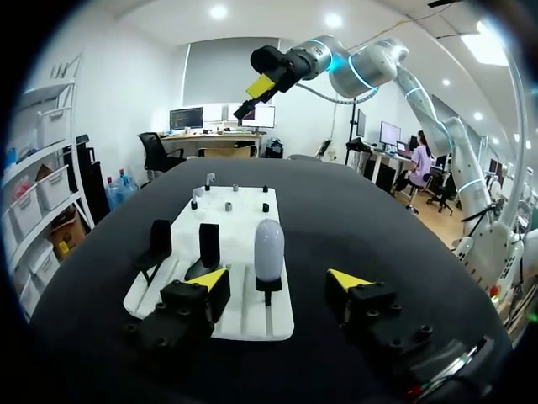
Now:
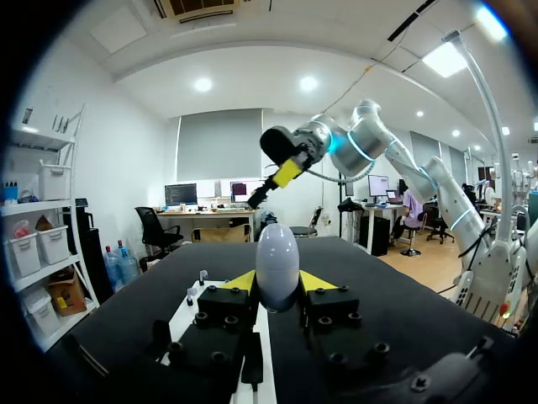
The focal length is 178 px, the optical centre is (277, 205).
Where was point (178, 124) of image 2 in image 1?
[187, 51]
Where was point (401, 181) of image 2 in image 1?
[413, 137]
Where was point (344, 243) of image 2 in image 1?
[351, 171]
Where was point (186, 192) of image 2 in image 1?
[192, 116]
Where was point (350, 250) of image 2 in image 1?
[357, 178]
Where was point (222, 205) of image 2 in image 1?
[228, 129]
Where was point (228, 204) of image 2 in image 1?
[234, 128]
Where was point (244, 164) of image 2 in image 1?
hidden
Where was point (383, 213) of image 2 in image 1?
[390, 162]
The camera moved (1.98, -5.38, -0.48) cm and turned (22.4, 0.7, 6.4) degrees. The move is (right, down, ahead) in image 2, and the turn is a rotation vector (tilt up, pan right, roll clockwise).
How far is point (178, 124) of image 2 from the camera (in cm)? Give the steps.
Same point in image 1: (187, 51)
Lens distortion: too large to triangulate
Estimated depth ~ 268.1 cm
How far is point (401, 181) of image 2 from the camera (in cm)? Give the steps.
Same point in image 1: (413, 137)
Lens distortion: too large to triangulate
Estimated depth ~ 252.5 cm
